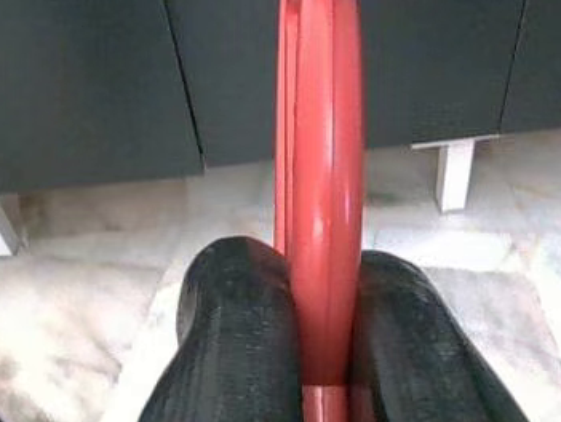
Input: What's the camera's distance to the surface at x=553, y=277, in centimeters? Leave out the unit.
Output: 92
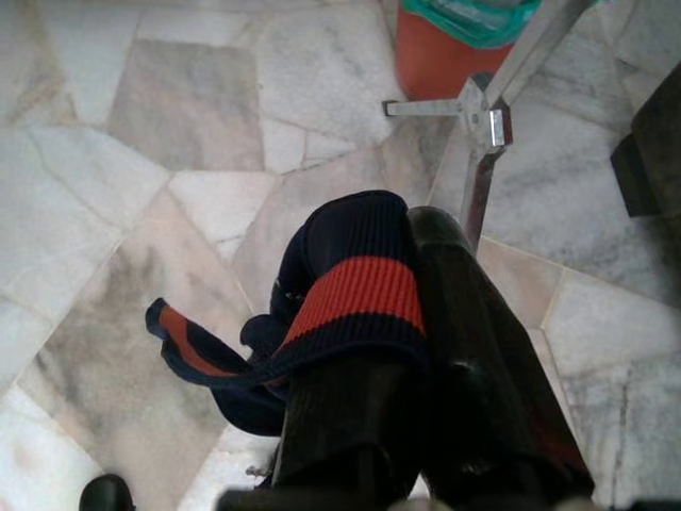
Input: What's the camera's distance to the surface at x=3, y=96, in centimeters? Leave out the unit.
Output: 77
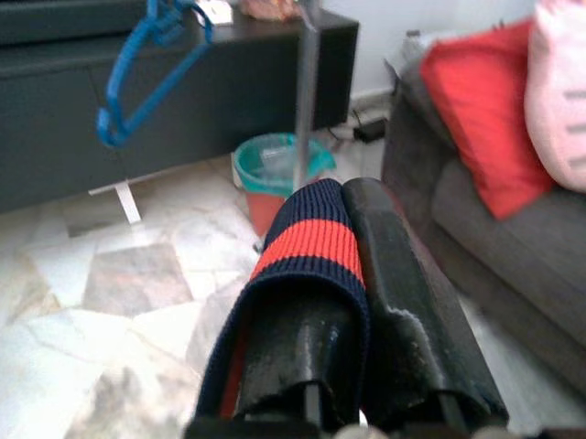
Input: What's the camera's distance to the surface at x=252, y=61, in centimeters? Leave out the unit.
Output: 101
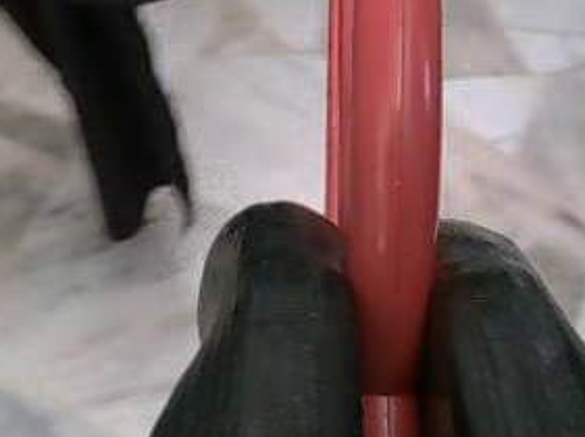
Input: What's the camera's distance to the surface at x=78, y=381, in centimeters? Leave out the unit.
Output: 90
